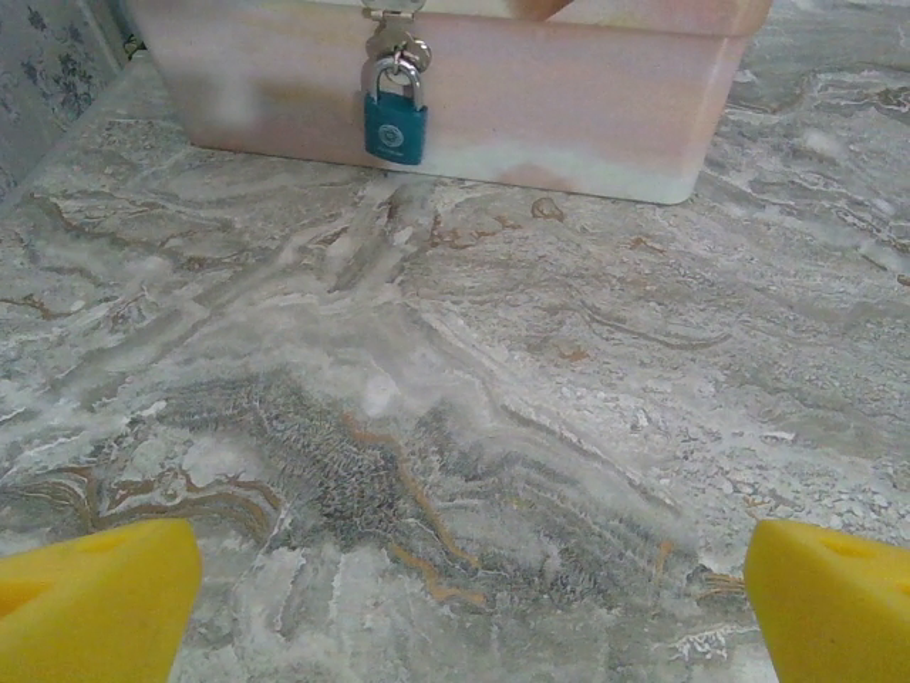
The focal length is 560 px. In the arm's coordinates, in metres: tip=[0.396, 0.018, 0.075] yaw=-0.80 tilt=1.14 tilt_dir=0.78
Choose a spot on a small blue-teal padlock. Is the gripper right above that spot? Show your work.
Small blue-teal padlock: pixel (394, 121)
Spot straight below the gripper: (473, 634)
Gap right in the picture ≈ -0.030 m
Gap up in the picture ≈ 0.176 m
Picture right, in the arm's axes = (cos(yaw), sin(yaw)) = (cos(-0.80), sin(-0.80)) = (0.697, -0.717)
Picture up, in the arm's axes = (-sin(yaw), cos(yaw)) = (0.717, 0.697)
Move = gap right · picture right + gap up · picture up = -0.030 · (0.697, -0.717) + 0.176 · (0.717, 0.697) = (0.105, 0.144) m
New position = tip + move = (0.396, 0.018) + (0.105, 0.144) = (0.501, 0.162) m
Distance to move = √(0.105² + 0.144²) = 0.178 m
Lined up (within 0.02 m)? 0.178 ≥ 0.02, so no
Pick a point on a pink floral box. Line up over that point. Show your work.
Pink floral box: pixel (569, 100)
Spot straight below the gripper: (473, 634)
Gap right in the picture ≈ 0.037 m
Gap up in the picture ≈ 0.170 m
Picture right, in the arm's axes = (cos(yaw), sin(yaw)) = (cos(-0.80), sin(-0.80)) = (0.697, -0.717)
Picture up, in the arm's axes = (-sin(yaw), cos(yaw)) = (0.717, 0.697)
Move = gap right · picture right + gap up · picture up = 0.037 · (0.697, -0.717) + 0.170 · (0.717, 0.697) = (0.148, 0.092) m
New position = tip + move = (0.396, 0.018) + (0.148, 0.092) = (0.544, 0.110) m
Distance to move = √(0.148² + 0.092²) = 0.174 m
Lined up before the move (within 0.02 m)? 0.174 ≥ 0.02, so no
